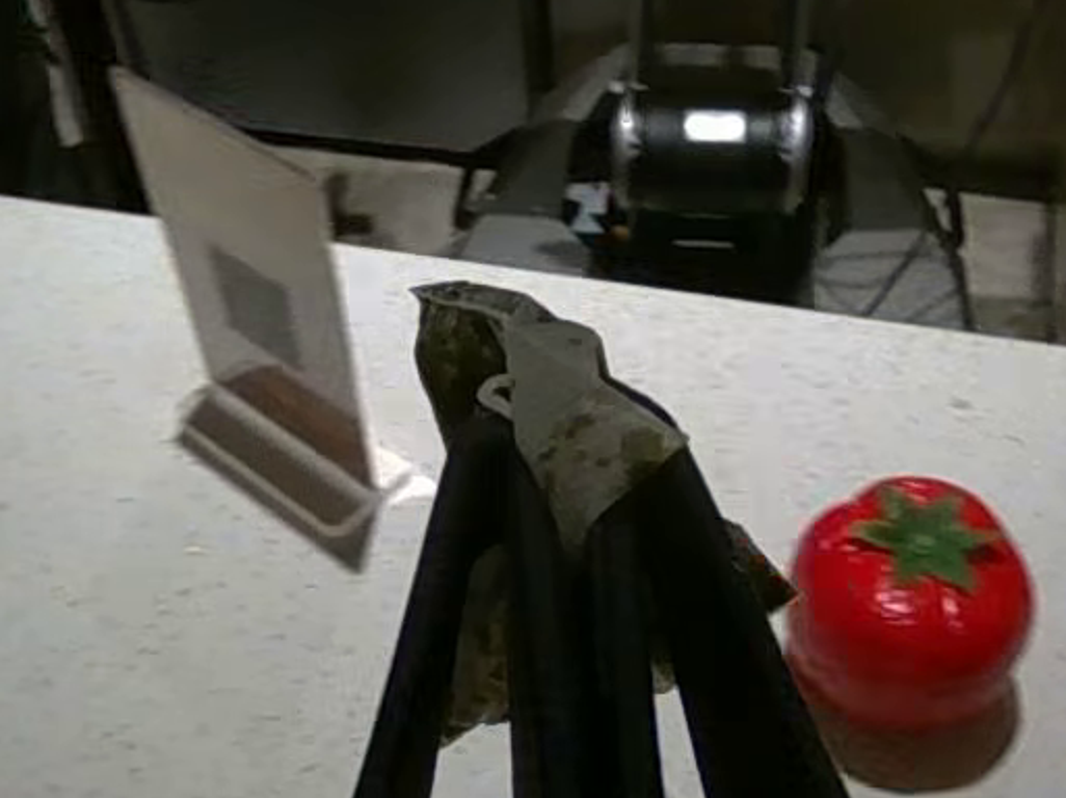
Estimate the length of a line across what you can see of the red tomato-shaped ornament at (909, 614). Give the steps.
Real size ~ 8.2 cm
Edges: (904, 734), (915, 477)
Size in the image = sqrt((915 - 904)**2 + (734 - 477)**2) = 257 px
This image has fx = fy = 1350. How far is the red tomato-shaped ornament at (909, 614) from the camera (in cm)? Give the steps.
Depth = focal length * real size / size in the image = 1350 * 8.2 / 257 = 43.1 cm
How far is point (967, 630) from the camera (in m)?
0.40
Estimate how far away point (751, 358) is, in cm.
56.0
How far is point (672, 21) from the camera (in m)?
1.46
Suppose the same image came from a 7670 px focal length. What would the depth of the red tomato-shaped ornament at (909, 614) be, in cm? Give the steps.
Depth = focal length * real size / size in the image = 7670 * 8.2 / 257 = 244.7 cm
